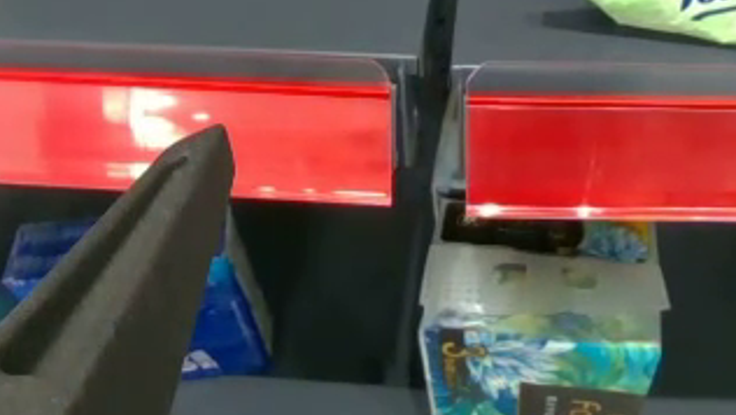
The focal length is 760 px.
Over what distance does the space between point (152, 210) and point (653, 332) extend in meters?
0.355

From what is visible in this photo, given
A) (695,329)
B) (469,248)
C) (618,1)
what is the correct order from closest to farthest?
1. (618,1)
2. (469,248)
3. (695,329)

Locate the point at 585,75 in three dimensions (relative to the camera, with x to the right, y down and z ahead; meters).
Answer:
(0.066, -0.040, 0.225)

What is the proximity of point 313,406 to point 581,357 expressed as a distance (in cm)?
26.9

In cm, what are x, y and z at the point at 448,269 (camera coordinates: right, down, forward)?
(4.7, 3.5, 43.7)

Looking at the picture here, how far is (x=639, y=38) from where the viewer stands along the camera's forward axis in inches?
9.11

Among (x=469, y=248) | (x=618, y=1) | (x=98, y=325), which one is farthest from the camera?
(x=469, y=248)

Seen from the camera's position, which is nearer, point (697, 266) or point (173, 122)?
point (173, 122)

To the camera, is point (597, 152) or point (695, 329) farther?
point (695, 329)

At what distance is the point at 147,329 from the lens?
9.5 cm

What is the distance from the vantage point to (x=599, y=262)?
429mm

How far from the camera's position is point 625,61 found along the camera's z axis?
0.225 meters

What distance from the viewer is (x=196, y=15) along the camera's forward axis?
26.0cm

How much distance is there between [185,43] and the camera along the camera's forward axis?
0.820ft

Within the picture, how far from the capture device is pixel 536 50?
0.233 metres

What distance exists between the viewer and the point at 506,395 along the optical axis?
0.475m

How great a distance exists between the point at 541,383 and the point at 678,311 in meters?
0.234

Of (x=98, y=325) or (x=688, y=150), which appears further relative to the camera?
(x=688, y=150)

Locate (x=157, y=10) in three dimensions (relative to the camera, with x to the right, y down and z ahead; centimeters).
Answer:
(-7.0, -6.6, 26.3)

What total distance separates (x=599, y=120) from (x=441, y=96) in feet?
0.172

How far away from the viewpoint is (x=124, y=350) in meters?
0.089

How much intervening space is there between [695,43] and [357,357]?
1.522ft
